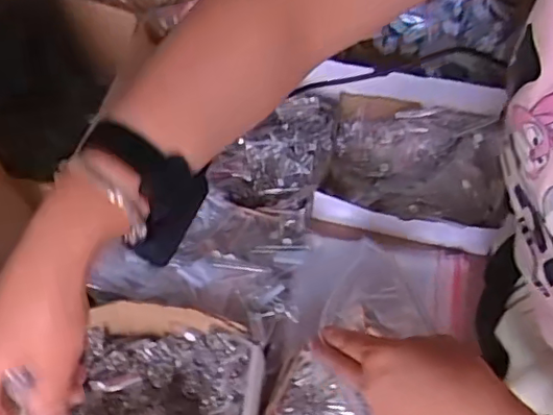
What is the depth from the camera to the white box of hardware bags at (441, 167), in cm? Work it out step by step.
Edges: (306, 91), (505, 91)
Actual size across the view ≈ 23.5 cm
Size in pixels = 505 − 306 = 199 px
Focal length ≈ 590 px
Distance = focal length × actual size / size in pixels = 590 × 23.5 / 199 = 69.7 cm
